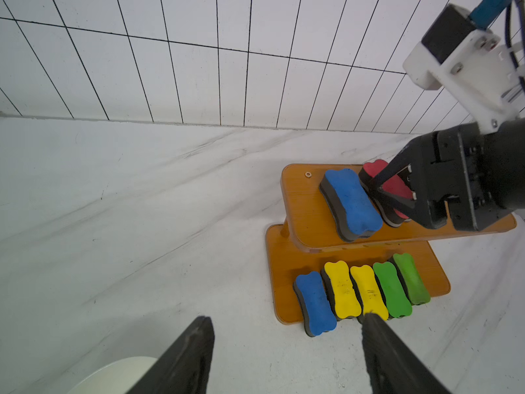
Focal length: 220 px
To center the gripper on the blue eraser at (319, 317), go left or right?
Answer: For the blue eraser at (319, 317), it's right.
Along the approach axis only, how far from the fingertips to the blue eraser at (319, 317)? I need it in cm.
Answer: 12 cm forward.
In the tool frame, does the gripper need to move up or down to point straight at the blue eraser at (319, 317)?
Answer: Shift down.
